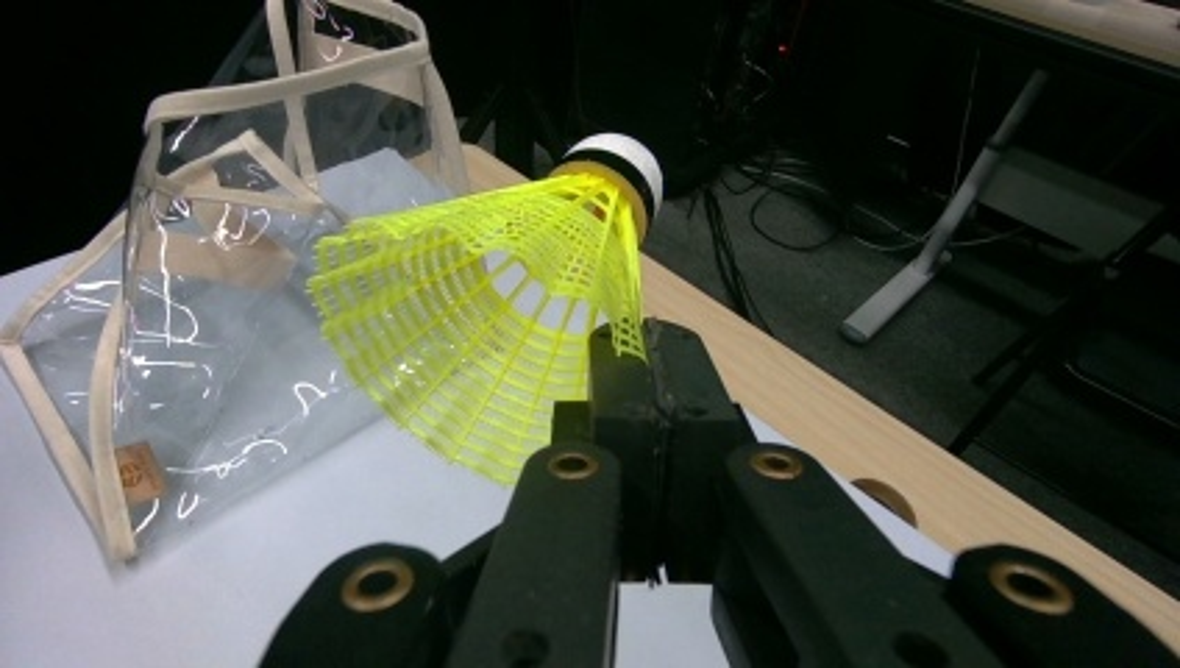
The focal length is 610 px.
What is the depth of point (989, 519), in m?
0.396
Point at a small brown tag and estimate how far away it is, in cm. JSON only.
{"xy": [140, 474], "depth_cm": 32.0}
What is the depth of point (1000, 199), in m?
1.379
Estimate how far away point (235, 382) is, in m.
0.391
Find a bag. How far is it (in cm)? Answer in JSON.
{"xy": [185, 388], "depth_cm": 36.4}
